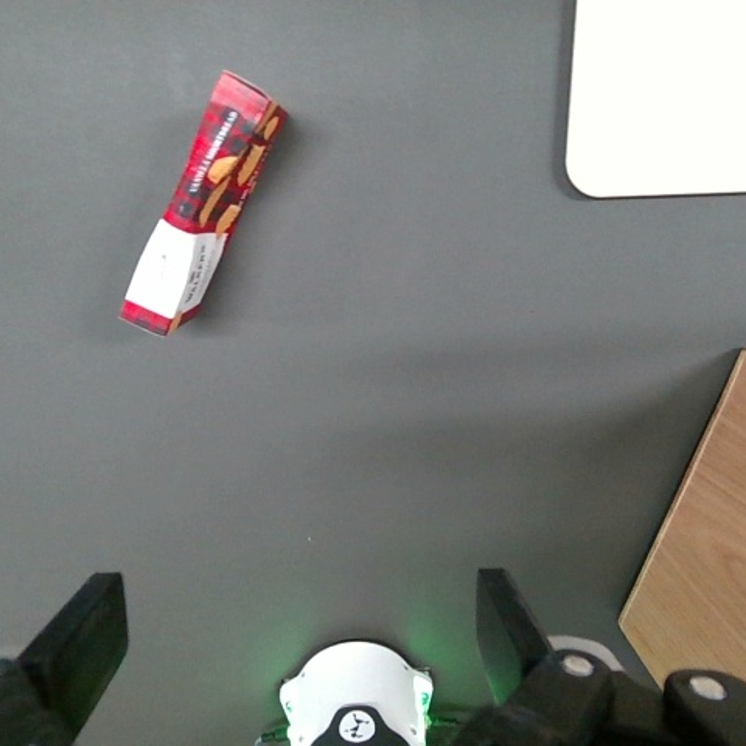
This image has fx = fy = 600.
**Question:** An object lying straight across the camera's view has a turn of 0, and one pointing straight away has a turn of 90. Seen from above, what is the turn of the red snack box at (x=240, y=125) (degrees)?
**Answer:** 62

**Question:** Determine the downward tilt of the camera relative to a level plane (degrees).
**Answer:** 72

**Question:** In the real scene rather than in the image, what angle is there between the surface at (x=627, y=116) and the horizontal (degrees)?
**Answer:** 1

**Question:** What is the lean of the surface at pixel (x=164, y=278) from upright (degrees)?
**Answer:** 89

